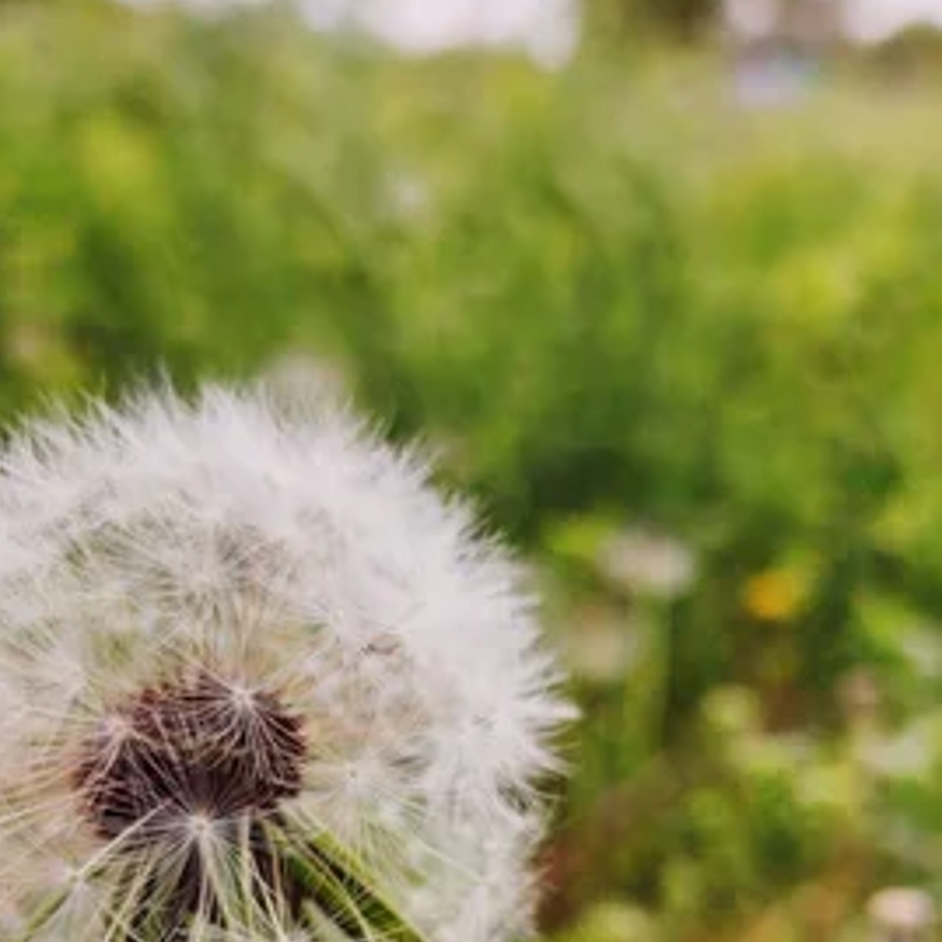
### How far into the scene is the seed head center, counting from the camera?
18.1 centimeters

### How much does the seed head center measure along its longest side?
1.4 centimeters

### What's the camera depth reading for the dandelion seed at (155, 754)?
18.3 centimeters

